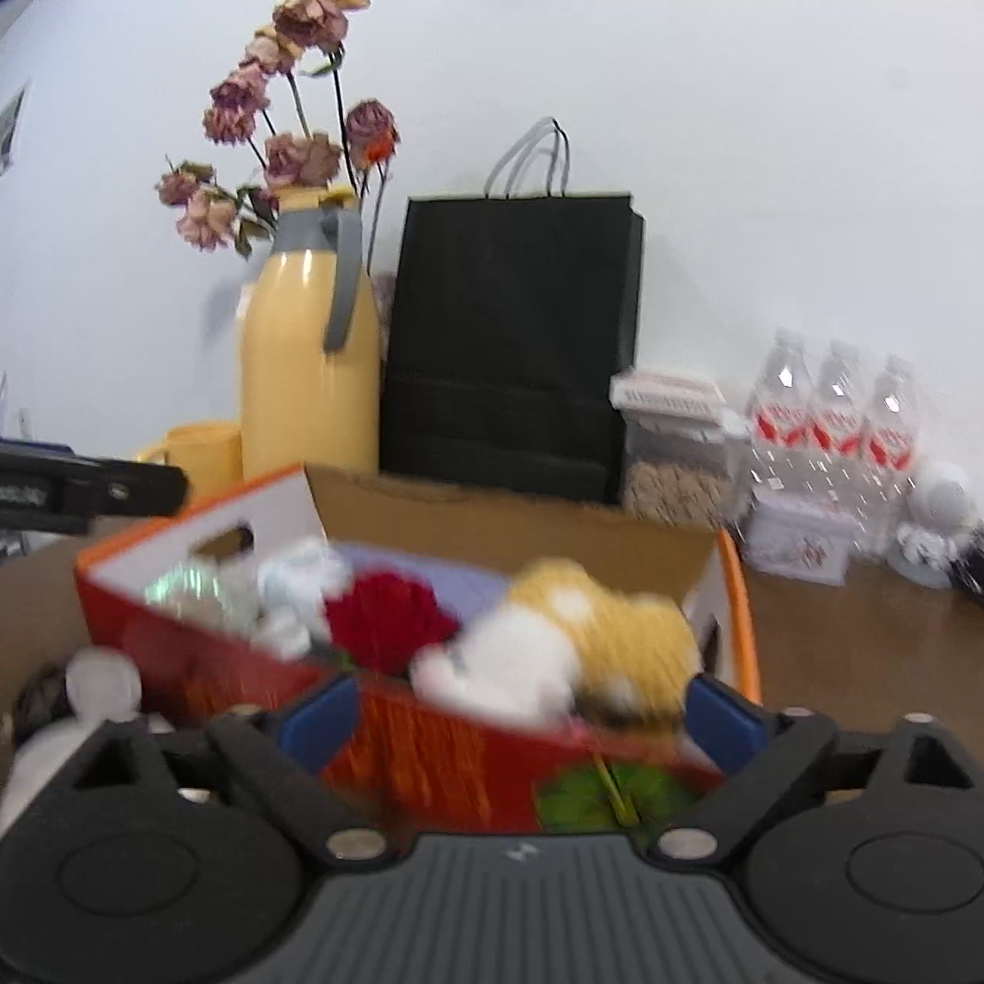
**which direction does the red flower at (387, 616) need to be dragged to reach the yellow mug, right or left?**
Left

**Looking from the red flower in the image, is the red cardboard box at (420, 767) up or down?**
Down

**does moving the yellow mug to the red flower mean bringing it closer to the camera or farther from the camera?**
Closer

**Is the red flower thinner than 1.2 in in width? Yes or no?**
No

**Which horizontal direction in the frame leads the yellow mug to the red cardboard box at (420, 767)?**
Right

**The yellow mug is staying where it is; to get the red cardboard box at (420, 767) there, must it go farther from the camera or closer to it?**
Farther

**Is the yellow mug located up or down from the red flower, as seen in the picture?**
Up

